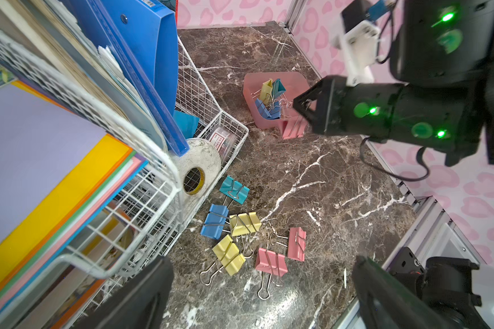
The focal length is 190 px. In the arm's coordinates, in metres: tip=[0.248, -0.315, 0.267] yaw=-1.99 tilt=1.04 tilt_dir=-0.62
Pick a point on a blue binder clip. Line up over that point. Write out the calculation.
Blue binder clip: at (239, 191)
Spot straight below the gripper: (209, 275)
Gap right in the image ≈ 0.031 m
Gap up in the image ≈ 0.121 m
Image right, in the arm's axes = (cos(yaw), sin(yaw)) = (cos(-1.99), sin(-1.99)) = (-0.407, -0.913)
Image up, in the arm's axes = (-sin(yaw), cos(yaw)) = (0.913, -0.407)
Move = gap right · image right + gap up · image up = 0.031 · (-0.407, -0.913) + 0.121 · (0.913, -0.407) = (0.098, -0.078) m
New position = tip + move = (0.248, -0.315) + (0.098, -0.078) = (0.346, -0.393) m
Distance to move = √(0.098² + (-0.078)²) = 0.125 m
Lined up to begin with (within 0.02 m)? 0.125 ≥ 0.02, so no
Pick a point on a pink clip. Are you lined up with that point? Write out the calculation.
Pink clip: at (298, 234)
Spot straight below the gripper: (209, 275)
Gap right in the image ≈ 0.151 m
Gap up in the image ≈ 0.062 m
Image right, in the arm's axes = (cos(yaw), sin(yaw)) = (cos(-1.99), sin(-1.99)) = (-0.407, -0.913)
Image up, in the arm's axes = (-sin(yaw), cos(yaw)) = (0.913, -0.407)
Move = gap right · image right + gap up · image up = 0.151 · (-0.407, -0.913) + 0.062 · (0.913, -0.407) = (-0.005, -0.163) m
New position = tip + move = (0.248, -0.315) + (-0.005, -0.163) = (0.243, -0.478) m
Distance to move = √((-0.005)² + (-0.163)²) = 0.163 m
Lined up (within 0.02 m)? 0.163 ≥ 0.02, so no
